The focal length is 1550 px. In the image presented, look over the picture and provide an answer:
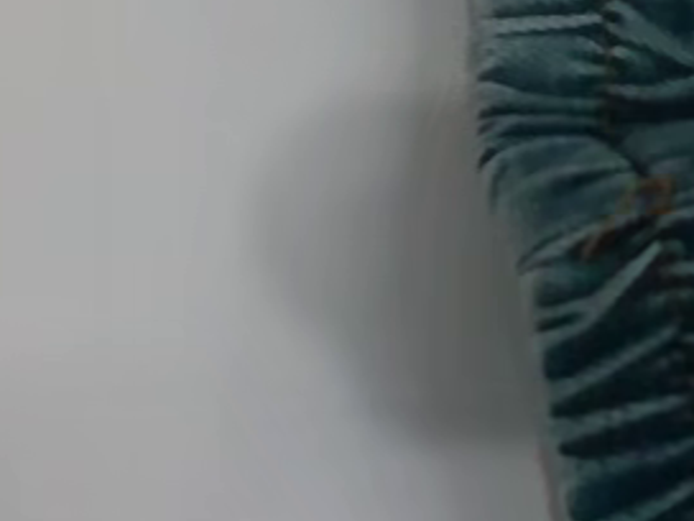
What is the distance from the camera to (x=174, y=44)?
0.322 meters

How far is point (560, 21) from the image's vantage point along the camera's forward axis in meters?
0.309

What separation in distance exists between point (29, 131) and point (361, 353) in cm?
8.1

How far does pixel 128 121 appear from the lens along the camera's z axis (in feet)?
1.039

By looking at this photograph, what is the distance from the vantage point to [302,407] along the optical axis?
0.965 feet

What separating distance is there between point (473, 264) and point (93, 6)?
0.095m

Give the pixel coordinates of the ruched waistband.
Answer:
(690,412)

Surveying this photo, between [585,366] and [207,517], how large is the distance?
74 mm

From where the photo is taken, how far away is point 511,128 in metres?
0.303

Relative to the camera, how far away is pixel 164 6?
1.066 ft

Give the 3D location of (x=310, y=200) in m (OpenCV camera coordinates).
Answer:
(-0.007, -0.012, 0.308)

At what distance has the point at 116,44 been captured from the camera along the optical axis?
0.323 m

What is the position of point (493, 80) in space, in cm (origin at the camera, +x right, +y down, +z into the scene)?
(2.9, -3.6, 31.0)

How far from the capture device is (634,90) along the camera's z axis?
30.1 centimetres

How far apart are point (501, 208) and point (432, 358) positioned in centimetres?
3.2
